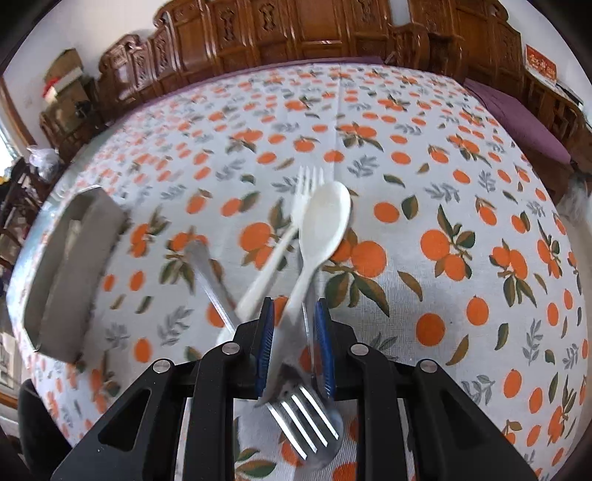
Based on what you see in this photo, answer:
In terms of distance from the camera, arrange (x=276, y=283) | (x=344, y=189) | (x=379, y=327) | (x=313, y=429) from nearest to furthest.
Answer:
(x=313, y=429) < (x=379, y=327) < (x=276, y=283) < (x=344, y=189)

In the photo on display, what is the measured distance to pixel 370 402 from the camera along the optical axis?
5.2 centimetres

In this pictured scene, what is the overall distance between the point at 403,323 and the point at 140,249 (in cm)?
23.8

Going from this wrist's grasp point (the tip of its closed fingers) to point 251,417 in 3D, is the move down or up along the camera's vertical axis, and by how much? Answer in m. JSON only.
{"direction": "down", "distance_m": 0.065}

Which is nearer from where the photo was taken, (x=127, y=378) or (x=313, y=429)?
(x=313, y=429)

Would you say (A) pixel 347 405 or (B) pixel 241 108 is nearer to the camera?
(A) pixel 347 405

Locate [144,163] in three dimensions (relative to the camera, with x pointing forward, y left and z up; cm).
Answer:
(29.3, 24.5, 14.1)

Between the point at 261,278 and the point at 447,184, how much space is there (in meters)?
0.186

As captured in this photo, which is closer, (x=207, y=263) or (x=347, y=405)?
(x=347, y=405)

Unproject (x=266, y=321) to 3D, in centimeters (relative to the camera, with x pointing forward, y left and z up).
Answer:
(10.0, 1.3, -3.2)

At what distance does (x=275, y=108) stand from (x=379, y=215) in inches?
9.69

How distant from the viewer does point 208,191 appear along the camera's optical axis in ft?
0.710

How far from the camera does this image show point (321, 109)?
0.272 m

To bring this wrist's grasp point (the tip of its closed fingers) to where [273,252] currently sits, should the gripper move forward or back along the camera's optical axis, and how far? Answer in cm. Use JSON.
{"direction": "forward", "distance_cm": 3.6}

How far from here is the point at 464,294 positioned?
0.406 feet

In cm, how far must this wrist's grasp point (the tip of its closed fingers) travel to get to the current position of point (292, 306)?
1.1

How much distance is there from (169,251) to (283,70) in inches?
20.00

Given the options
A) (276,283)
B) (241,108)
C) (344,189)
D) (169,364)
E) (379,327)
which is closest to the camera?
(169,364)

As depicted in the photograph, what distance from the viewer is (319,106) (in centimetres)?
27.8

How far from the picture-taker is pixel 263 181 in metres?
0.208

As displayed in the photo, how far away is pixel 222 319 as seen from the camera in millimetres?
144

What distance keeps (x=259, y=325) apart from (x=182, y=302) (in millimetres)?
93

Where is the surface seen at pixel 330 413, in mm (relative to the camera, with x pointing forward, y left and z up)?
(100, -20, -90)

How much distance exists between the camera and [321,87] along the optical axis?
0.322 meters

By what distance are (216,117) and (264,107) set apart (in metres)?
0.085

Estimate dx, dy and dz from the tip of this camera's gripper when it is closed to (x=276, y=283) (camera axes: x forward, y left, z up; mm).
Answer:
(23, 13, 13)

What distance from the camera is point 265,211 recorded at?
18.7cm
